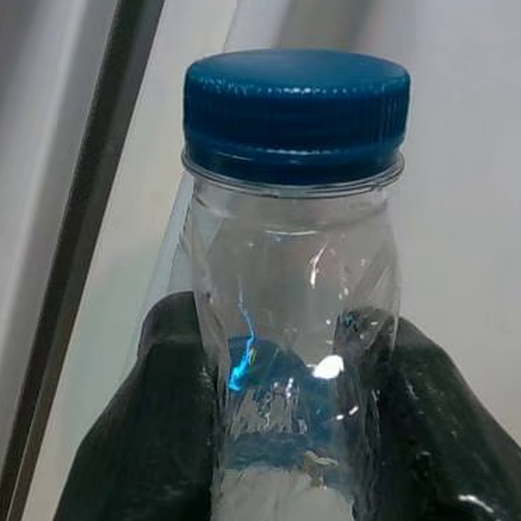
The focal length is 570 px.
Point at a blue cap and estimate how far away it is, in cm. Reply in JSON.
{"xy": [296, 98], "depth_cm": 6.3}
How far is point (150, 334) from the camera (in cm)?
7.5
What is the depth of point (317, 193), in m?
0.071
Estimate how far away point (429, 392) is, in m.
0.069
